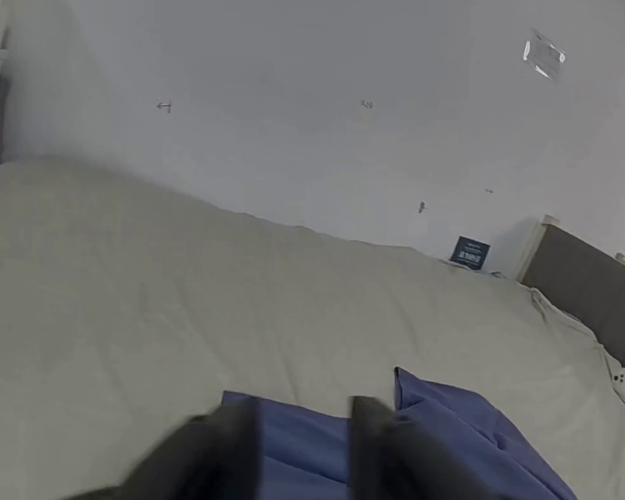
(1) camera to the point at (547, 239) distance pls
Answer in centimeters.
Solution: 133.9
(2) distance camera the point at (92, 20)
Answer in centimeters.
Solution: 89.3
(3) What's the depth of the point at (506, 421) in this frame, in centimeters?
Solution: 52.2
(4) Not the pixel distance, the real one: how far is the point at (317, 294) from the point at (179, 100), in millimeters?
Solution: 782
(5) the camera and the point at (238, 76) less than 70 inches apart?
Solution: yes
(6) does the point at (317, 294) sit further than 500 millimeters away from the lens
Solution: yes
